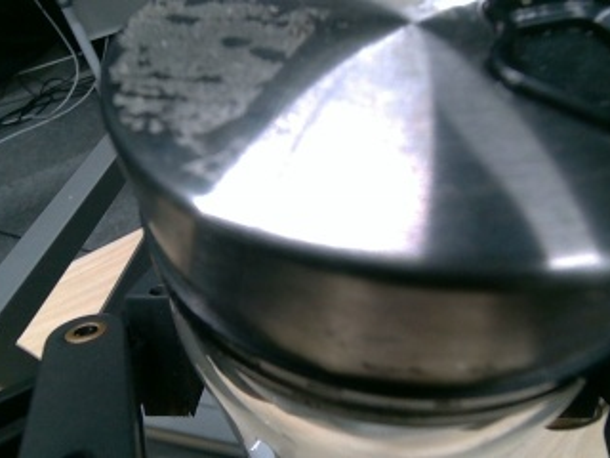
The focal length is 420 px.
> What's the depth of point (x=115, y=384) in this frame, in metres?
0.06 m
> Point (x=14, y=266) is how far from the camera, in metres?
0.13 m
> Looking at this photo, is point (x=56, y=279) or point (x=65, y=138) farther from where the picture was taken?
point (x=65, y=138)
> Estimate the distance between the camera and point (x=92, y=25). Measure in metres.
1.49 m
> camera to point (x=52, y=20) distance pls
Measure in metres.
1.57 m
